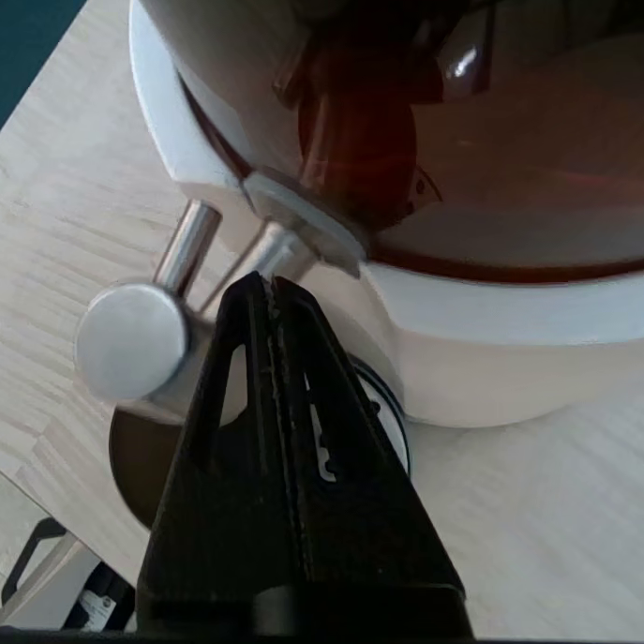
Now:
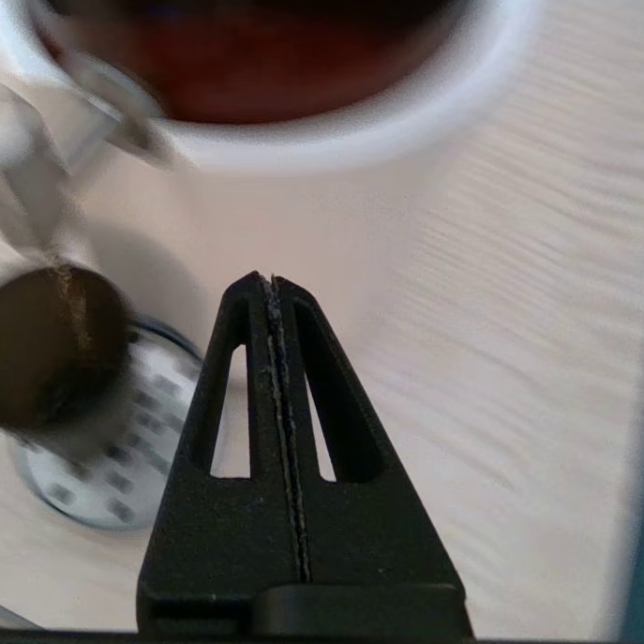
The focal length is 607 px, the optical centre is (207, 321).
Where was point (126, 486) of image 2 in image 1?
hidden
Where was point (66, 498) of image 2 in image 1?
hidden
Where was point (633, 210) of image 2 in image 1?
out of view
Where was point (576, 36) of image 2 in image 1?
out of view
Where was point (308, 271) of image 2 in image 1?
hidden
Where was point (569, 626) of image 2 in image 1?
out of view
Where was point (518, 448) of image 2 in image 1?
out of view
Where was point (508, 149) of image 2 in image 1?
out of view
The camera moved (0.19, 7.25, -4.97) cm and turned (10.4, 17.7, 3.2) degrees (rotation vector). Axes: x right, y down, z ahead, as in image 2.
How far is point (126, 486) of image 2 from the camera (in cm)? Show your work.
In image 1: hidden, so can't triangulate
Depth by eye ≈ 32.7 cm
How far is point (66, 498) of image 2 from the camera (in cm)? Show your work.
In image 1: hidden, so can't triangulate
Depth by eye ≈ 32.6 cm
